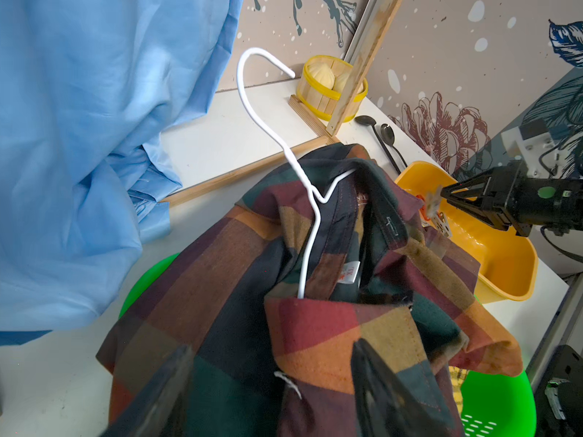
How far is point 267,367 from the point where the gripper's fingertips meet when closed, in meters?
0.08

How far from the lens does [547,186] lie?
0.33 metres

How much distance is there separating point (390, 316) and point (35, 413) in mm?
336

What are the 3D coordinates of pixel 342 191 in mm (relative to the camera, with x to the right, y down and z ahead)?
(47, -24, 239)

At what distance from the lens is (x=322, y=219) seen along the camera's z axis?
0.23 metres

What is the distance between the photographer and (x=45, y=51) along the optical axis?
145mm

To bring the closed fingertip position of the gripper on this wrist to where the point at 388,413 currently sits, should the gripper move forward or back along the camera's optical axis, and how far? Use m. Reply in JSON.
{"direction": "back", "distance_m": 0.024}

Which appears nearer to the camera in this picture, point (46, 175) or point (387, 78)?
point (46, 175)

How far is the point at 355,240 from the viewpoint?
22.1 cm

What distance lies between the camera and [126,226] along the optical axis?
228 mm

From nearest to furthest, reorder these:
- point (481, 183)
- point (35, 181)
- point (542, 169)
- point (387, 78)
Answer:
1. point (35, 181)
2. point (481, 183)
3. point (542, 169)
4. point (387, 78)

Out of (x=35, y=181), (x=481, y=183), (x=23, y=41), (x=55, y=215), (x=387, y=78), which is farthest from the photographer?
(x=387, y=78)

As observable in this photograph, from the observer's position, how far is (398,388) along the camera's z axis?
0.07 m

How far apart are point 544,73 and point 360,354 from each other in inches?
27.05

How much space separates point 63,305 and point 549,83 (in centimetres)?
77.7

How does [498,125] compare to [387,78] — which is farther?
[387,78]

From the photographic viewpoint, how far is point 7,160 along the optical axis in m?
0.11

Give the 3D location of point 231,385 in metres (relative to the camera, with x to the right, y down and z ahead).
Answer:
(-0.038, 0.098, 0.152)

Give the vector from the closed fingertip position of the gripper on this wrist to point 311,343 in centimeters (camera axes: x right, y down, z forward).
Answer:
(2.0, 1.5, 4.2)

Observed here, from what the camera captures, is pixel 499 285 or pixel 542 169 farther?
pixel 542 169

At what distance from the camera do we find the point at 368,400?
0.280 ft

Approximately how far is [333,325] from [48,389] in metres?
0.30

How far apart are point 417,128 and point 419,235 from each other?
0.56 m

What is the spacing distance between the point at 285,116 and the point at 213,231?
41.6 cm

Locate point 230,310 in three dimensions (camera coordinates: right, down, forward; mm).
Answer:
(-44, 61, 171)

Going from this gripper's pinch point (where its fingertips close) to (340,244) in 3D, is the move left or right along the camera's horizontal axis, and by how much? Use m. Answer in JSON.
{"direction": "right", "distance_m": 0.051}

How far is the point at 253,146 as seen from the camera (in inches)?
19.25
